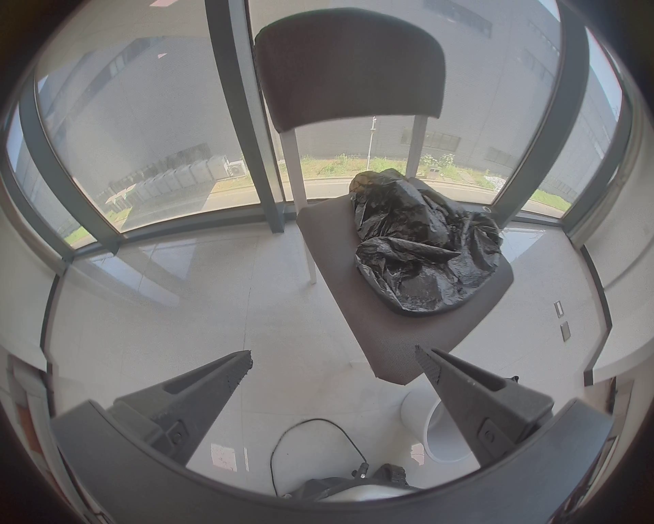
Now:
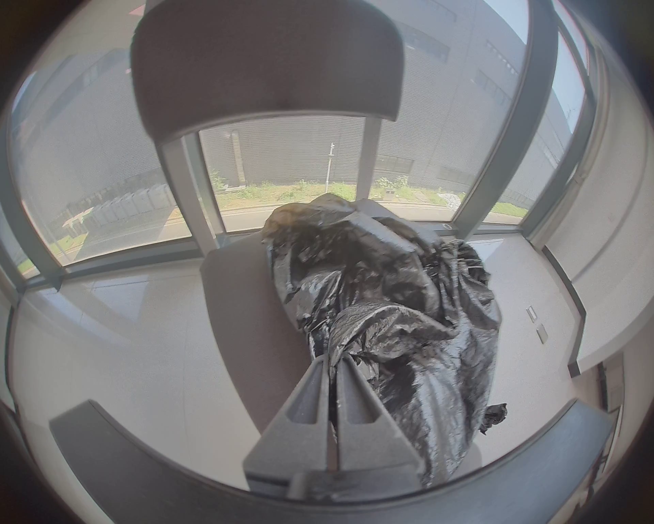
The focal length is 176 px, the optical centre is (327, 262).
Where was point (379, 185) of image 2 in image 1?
[423, 162]
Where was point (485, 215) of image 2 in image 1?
[525, 201]
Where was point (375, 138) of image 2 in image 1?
[424, 129]
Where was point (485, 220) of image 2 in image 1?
[527, 208]
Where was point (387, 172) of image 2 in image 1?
[432, 149]
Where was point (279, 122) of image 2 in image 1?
hidden
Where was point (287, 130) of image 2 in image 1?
hidden
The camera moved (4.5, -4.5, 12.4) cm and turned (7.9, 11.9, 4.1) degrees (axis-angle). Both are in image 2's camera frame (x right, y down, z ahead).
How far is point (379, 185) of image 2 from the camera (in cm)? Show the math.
Same point in image 1: (423, 162)
Lens distortion: too large to triangulate
Estimated depth ≈ 77.6 cm
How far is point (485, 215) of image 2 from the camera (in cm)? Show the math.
Same point in image 1: (525, 201)
Lens distortion: too large to triangulate
Estimated depth ≈ 85.6 cm
